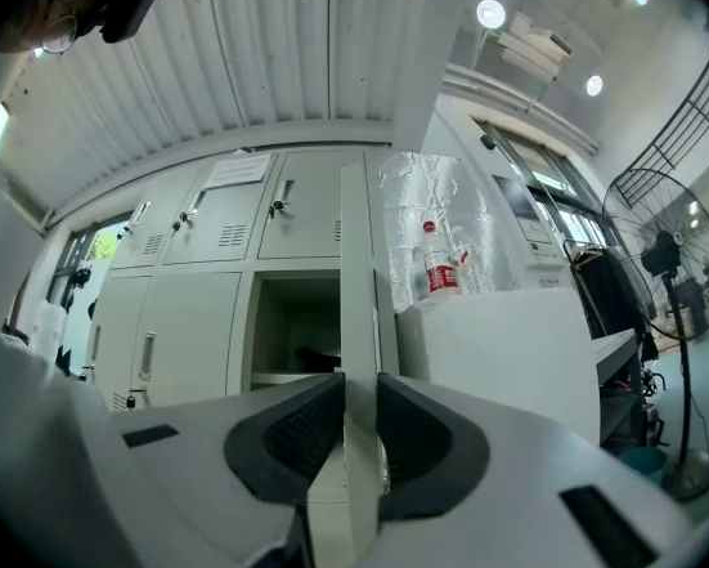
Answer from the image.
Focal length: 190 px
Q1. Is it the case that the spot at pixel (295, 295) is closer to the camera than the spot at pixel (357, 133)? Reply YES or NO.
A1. YES.

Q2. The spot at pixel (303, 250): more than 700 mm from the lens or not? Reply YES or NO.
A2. NO.

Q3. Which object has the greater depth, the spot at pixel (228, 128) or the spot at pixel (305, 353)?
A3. The spot at pixel (228, 128).

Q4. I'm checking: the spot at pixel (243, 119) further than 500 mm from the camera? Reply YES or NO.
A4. YES.

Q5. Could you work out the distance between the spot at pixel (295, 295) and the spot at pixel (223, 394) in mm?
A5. 311 mm.

